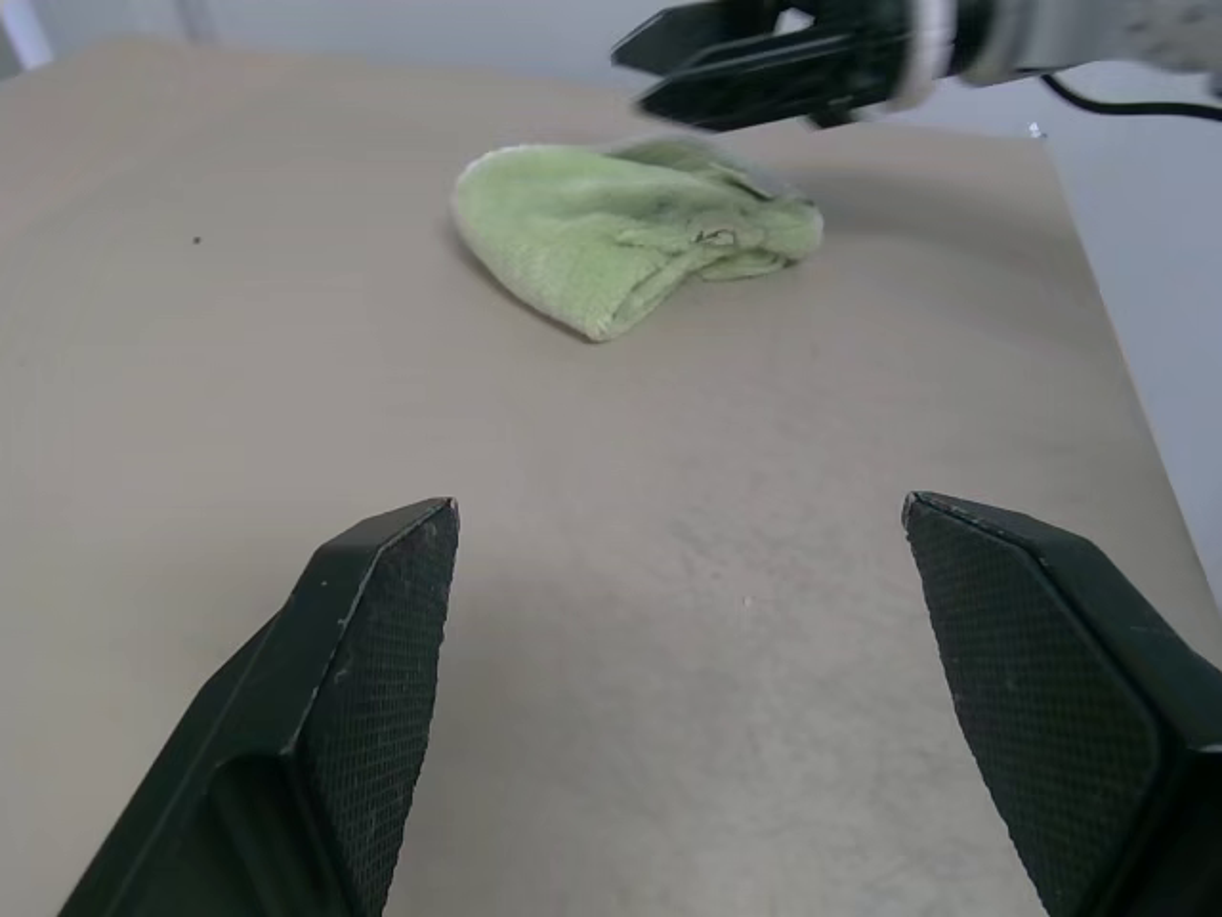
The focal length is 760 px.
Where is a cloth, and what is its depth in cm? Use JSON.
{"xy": [592, 234], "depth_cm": 34.4}
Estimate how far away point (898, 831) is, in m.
0.190
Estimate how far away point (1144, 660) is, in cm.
6.1
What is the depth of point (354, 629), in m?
0.068
